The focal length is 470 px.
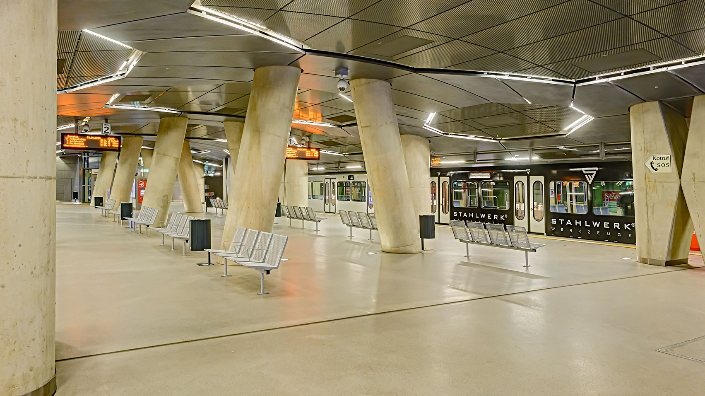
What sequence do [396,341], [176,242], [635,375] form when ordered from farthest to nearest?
[176,242] > [396,341] > [635,375]

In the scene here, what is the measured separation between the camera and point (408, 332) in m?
5.22

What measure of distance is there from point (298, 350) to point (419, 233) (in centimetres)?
899

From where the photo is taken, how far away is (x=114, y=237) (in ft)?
47.8

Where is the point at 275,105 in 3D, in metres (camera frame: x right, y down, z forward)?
(-1.67, -1.99, 10.02)

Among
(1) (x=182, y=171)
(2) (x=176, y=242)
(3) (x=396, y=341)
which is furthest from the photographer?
(1) (x=182, y=171)

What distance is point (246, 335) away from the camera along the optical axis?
5.03 metres

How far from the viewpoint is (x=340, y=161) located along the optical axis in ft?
96.5

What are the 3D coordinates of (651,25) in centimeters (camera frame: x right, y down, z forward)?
(442, -255, 690)

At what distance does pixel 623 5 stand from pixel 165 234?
36.4 ft

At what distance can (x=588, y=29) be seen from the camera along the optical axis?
282 inches

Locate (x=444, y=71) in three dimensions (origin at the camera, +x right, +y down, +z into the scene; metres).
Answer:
(1.98, -2.71, 10.00)

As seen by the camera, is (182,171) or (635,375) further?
(182,171)

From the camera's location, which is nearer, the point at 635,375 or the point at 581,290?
the point at 635,375

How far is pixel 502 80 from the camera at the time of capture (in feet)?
33.6

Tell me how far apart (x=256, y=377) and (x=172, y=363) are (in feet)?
2.81

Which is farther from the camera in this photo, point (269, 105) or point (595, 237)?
point (595, 237)

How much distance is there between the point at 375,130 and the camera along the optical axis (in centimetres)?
1186

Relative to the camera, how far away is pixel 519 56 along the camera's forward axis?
867 cm

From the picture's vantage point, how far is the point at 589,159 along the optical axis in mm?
17346

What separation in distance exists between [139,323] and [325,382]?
108 inches

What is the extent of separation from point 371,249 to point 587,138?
8.42m

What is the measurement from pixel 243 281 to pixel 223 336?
3.18 m
